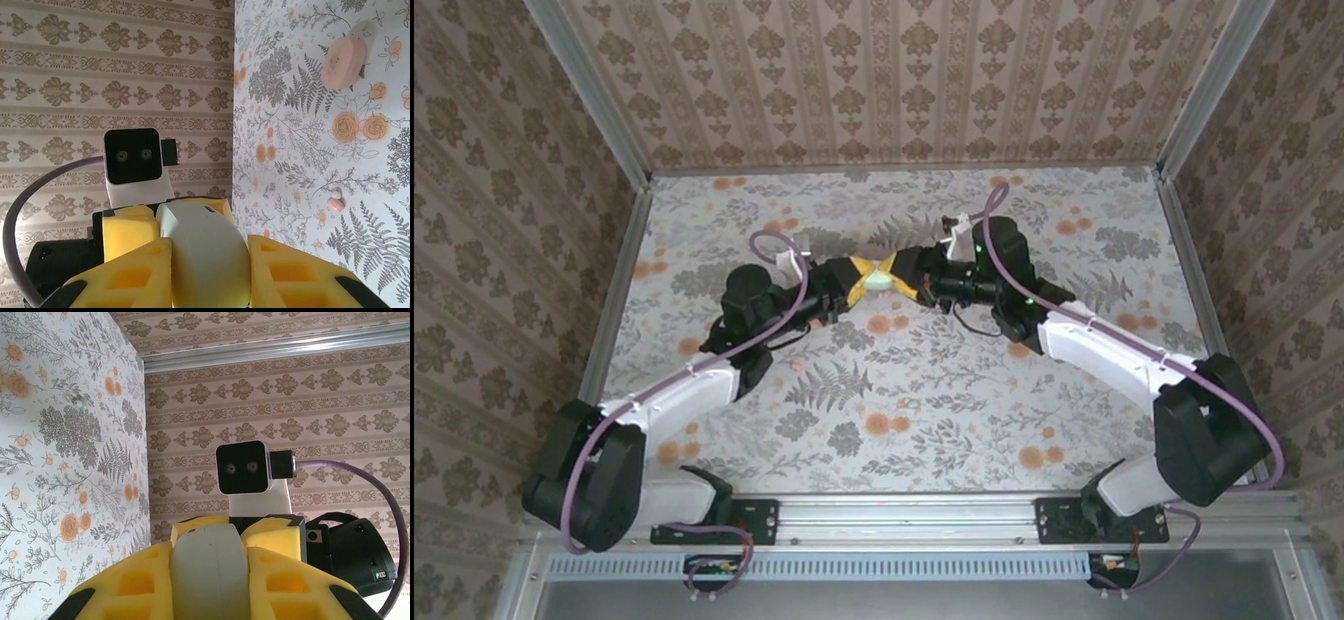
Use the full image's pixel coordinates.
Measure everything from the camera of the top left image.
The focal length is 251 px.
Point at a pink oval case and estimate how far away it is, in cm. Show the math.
Location: (344, 62)
Edges: (325, 56), (360, 70)
Apparent span = √((360 - 325)² + (70 - 56)²) = 38 px
Actual span ≈ 4.4 cm
Depth = focal length · actual span / apparent span = 251 · 4.4 / 38 = 29.1 cm
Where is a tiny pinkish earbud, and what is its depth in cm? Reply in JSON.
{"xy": [336, 204], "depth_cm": 31.8}
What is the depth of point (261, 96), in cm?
51.5
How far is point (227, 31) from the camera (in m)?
0.70
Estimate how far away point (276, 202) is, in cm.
47.0
